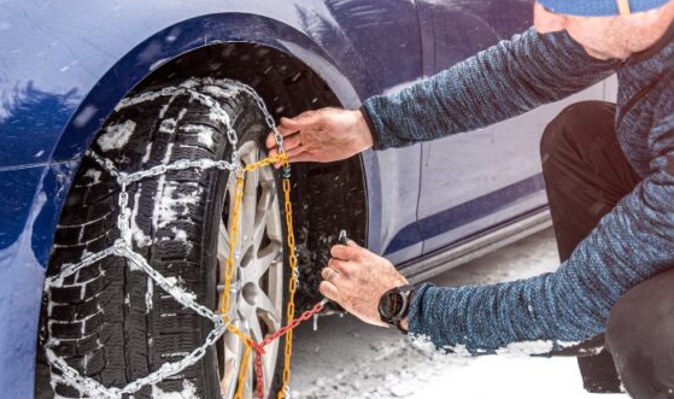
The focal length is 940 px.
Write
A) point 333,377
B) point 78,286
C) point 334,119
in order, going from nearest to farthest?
point 78,286 → point 334,119 → point 333,377

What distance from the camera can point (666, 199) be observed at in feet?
4.37

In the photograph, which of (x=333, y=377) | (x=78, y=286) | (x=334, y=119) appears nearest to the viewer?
(x=78, y=286)

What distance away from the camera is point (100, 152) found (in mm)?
1513

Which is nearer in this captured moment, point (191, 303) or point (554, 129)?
point (191, 303)

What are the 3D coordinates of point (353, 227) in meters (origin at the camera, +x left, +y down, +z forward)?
(-0.04, 0.06, 2.05)

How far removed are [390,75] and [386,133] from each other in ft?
0.54

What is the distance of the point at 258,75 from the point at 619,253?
2.56ft

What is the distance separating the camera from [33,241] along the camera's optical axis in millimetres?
1370

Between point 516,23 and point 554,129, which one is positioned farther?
point 516,23

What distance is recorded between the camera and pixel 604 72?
5.90 feet

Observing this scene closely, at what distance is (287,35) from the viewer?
1.72 meters

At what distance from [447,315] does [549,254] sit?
1.87 meters

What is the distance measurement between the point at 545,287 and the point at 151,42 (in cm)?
72

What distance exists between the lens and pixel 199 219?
1513mm

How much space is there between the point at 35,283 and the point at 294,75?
0.70 metres

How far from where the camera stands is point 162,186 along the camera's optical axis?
1.50 meters

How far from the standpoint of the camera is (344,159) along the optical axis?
6.56ft

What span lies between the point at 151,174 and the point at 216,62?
1.11 ft

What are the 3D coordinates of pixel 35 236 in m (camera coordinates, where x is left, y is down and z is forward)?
(0.44, 0.05, 1.37)

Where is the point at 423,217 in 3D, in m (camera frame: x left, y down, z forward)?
(-0.20, 0.04, 2.20)

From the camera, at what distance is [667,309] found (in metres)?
1.41
